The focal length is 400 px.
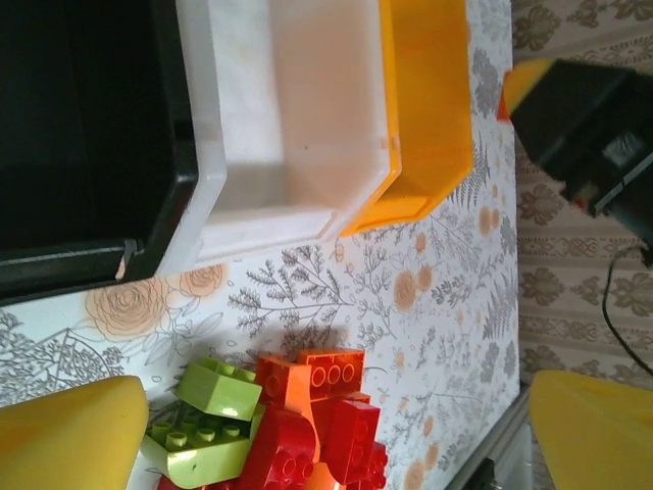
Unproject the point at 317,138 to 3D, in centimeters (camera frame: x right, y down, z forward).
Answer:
(-0.8, -6.7, 24.9)

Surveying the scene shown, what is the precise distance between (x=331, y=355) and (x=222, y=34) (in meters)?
0.21

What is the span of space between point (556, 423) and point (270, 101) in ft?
0.78

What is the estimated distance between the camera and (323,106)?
0.24m

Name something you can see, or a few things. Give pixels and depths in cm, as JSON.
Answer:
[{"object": "white bin", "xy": [296, 113], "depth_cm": 25.8}, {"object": "black bin", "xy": [82, 123], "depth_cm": 17.7}]

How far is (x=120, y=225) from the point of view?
16.7 cm

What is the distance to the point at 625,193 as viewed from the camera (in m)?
0.21

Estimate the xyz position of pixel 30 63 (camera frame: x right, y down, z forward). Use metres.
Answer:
(-0.125, -0.076, 0.164)

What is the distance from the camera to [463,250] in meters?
0.49

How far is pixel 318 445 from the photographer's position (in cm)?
26.1

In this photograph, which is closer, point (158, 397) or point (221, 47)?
point (158, 397)

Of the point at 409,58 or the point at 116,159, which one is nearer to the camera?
the point at 116,159

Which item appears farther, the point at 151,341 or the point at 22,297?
the point at 151,341

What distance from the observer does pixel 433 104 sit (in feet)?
1.04

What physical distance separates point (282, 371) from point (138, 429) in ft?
0.51

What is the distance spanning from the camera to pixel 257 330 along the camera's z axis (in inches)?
10.18

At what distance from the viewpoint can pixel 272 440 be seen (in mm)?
211

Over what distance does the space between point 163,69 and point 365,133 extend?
0.12 metres
